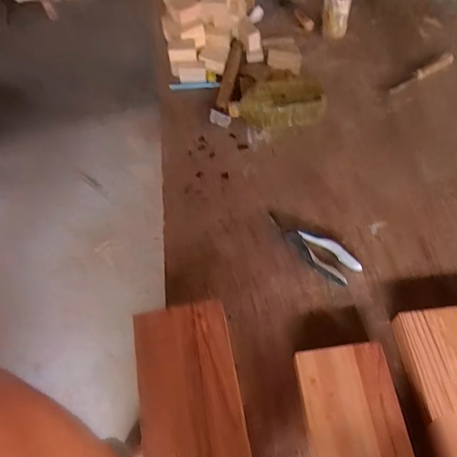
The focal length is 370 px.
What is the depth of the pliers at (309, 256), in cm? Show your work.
Edge pixels: (269, 215), (345, 276)
Actual span across the line of sight ~ 18.6 cm
Span in the image = sqrt((345 - 269)**2 + (276 - 215)**2) = 97 px
Depth = focal length * actual span / span in the image = 370 * 18.6 / 97 = 70.9 cm
